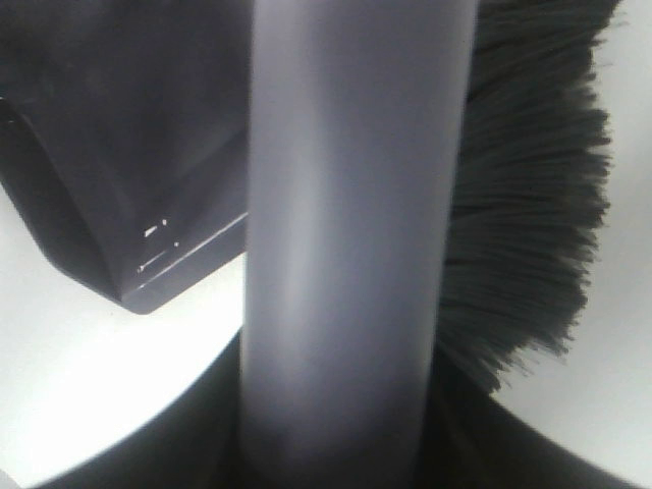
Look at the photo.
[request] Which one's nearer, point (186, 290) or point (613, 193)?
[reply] Point (613, 193)
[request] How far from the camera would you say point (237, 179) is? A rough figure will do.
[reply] About 6 inches
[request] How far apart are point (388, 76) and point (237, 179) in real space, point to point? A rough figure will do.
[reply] About 4 inches
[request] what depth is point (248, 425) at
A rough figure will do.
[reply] About 3 inches
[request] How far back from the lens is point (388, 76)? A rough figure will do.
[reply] About 3 inches
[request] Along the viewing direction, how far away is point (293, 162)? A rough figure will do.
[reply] About 3 inches
